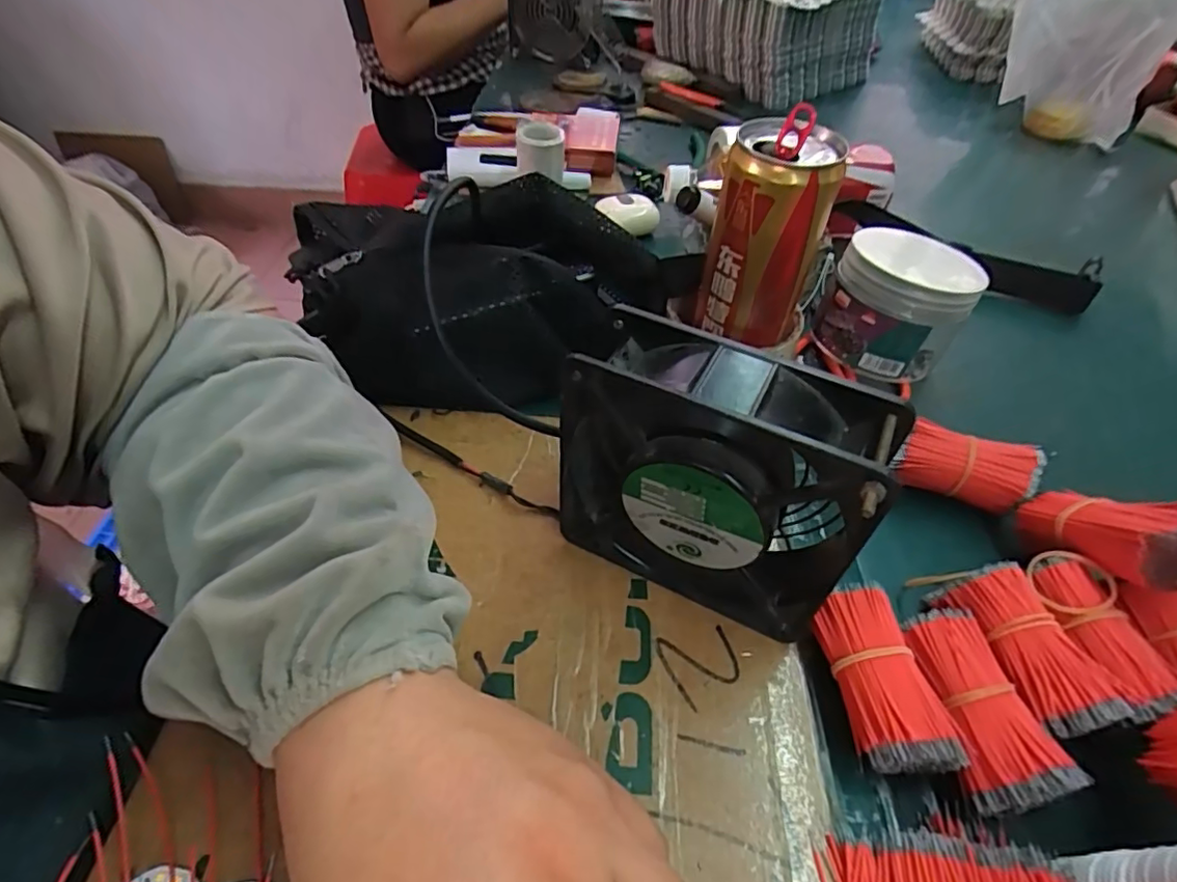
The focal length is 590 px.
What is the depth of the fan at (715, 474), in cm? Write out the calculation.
Edges: (561, 396), (891, 508)
Physical size ≈ 14.6 cm
Size in the image = √((891 - 561)² + (508 - 396)²) = 348 px
Distance from the camera = focal length × physical size / size in the image = 590 × 14.6 / 348 = 24.8 cm
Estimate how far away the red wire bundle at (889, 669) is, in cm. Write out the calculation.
Edges: (834, 591), (925, 773)
Physical size ≈ 8.3 cm
Size in the image = √((925 - 834)² + (773 - 591)²) = 203 px
Distance from the camera = focal length × physical size / size in the image = 590 × 8.3 / 203 = 24.1 cm
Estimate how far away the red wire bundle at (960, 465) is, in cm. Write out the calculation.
Edges: (898, 453), (1038, 488)
Physical size ≈ 7.7 cm
Size in the image = √((1038 - 898)² + (488 - 453)²) = 144 px
Distance from the camera = focal length × physical size / size in the image = 590 × 7.7 / 144 = 31.5 cm
